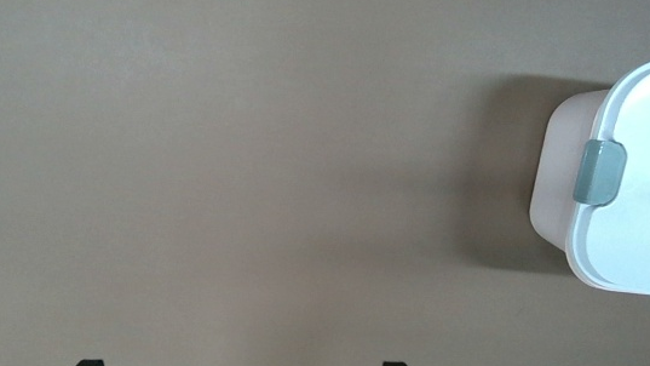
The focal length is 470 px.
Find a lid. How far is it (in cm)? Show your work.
Location: (611, 235)
Endpoints: (611, 90), (611, 289)
Size in the image = 289 − 90 = 199 px
Actual size ≈ 20.7 cm
Distance = focal length × actual size / size in the image = 470 × 20.7 / 199 = 48.9 cm
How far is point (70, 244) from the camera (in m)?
0.651
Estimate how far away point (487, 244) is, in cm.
64.6
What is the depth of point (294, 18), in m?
0.584
